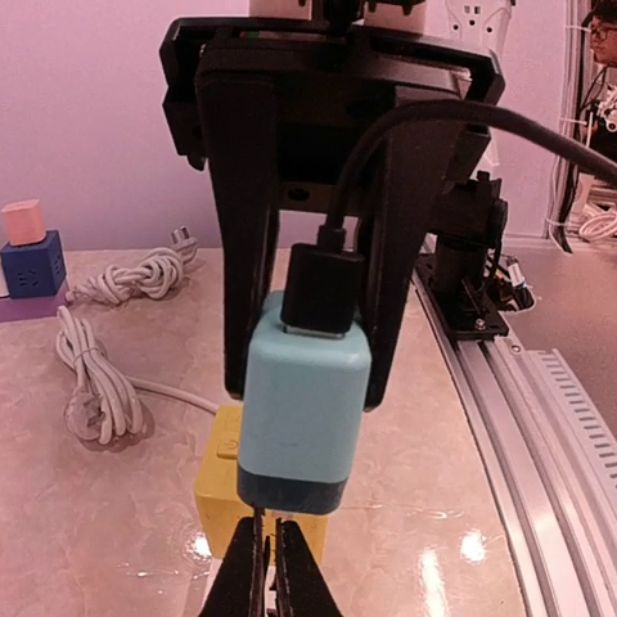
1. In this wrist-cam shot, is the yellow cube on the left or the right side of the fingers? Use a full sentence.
In this image, the yellow cube sits on the gripper's left.
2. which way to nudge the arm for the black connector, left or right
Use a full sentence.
For alignment with the black connector, the direction of travel is right.
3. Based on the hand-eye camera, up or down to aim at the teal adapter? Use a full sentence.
For the fingers to point right at the teal adapter, the wrist-cam view says move up.
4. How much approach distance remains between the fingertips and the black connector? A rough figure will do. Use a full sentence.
Counting only the direction the gripper points, the black connector is ahead of the jaw tips by 21 millimeters.
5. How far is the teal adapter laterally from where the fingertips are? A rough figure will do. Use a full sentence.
Measured sideways from the fingers, the position of the teal adapter is 7 millimeters to the right.
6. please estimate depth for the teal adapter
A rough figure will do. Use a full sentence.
The teal adapter appears at a camera distance of 90 millimeters.
